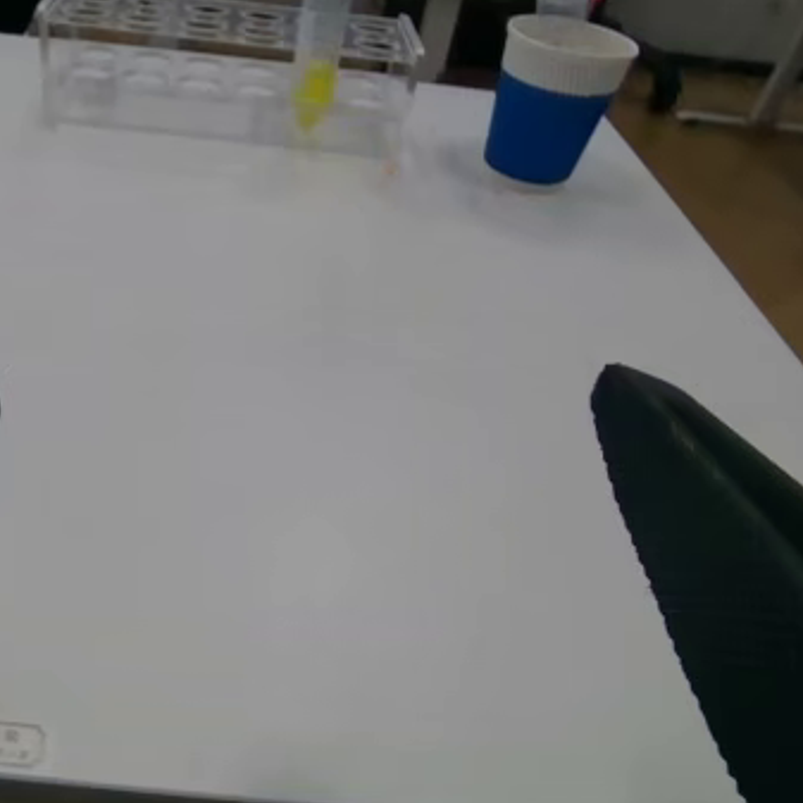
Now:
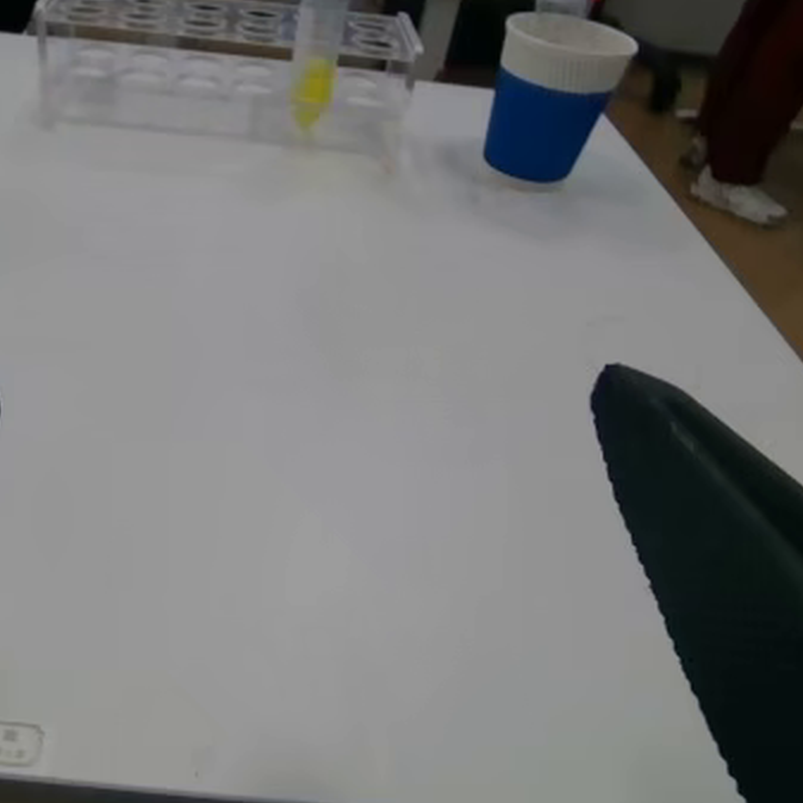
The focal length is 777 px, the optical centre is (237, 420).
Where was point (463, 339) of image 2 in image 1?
[464, 341]
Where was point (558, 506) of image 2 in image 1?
[559, 508]
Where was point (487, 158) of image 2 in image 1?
[488, 160]
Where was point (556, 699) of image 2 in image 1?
[557, 700]
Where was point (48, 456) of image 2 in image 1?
[51, 457]
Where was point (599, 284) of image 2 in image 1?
[599, 286]
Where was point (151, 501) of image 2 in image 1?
[153, 502]
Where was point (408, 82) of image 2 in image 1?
[410, 84]
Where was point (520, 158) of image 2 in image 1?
[522, 160]
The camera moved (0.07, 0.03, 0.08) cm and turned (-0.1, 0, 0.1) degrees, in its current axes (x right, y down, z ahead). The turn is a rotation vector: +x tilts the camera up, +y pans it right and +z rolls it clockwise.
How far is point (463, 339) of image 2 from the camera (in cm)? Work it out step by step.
Match in image 1: (464, 341)
Lens distortion: small
With the camera's turn undone = (464, 341) rotated by (0.1, 0, -0.1) degrees = (464, 339)
Shift in x = 464 - 463 = 1 px, too small to triangulate
Depth by eye ~ 38.4 cm
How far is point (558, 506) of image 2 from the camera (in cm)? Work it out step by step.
Match in image 1: (559, 508)
Lens distortion: small
With the camera's turn undone = (559, 508) rotated by (0.1, 0, -0.1) degrees = (559, 506)
Shift in x = 559 - 558 = 1 px, too small to triangulate
Depth by eye ~ 30.9 cm
